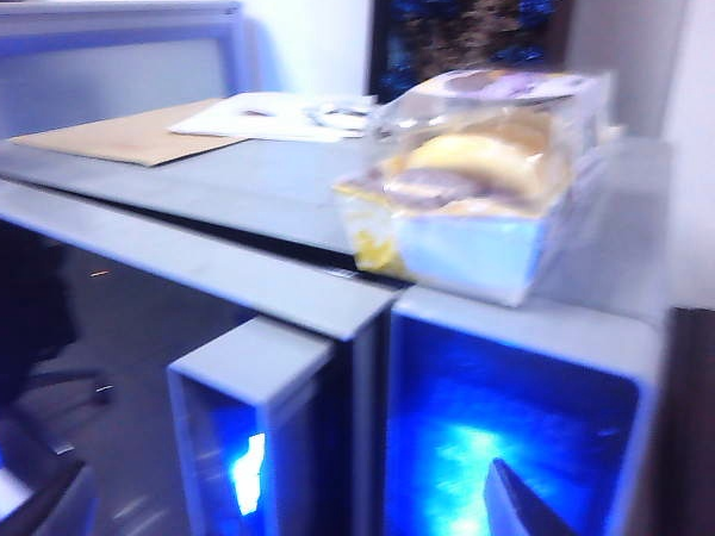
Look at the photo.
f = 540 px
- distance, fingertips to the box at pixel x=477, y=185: 10.8 centimeters
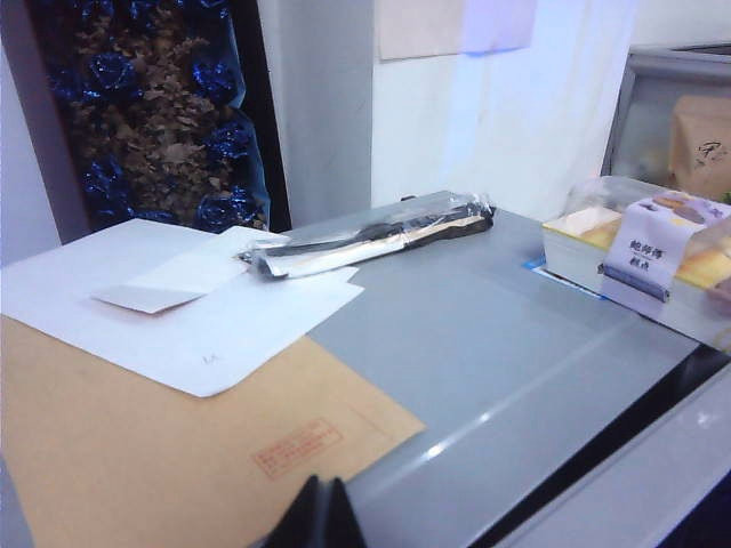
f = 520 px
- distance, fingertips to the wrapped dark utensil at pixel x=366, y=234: 31.0 centimeters
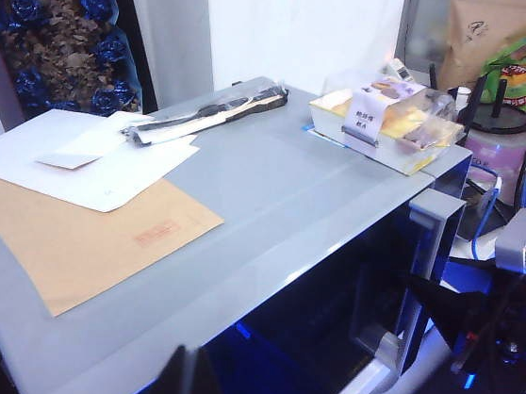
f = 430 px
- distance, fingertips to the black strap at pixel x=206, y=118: 42.2 centimeters
